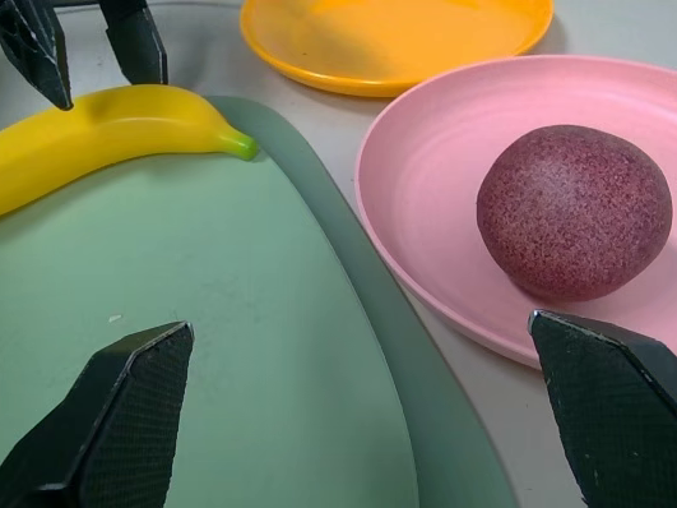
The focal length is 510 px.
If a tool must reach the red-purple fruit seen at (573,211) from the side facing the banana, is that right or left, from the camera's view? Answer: left
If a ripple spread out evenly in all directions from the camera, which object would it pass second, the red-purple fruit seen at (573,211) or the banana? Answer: the banana
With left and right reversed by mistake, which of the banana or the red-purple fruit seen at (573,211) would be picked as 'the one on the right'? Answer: the banana
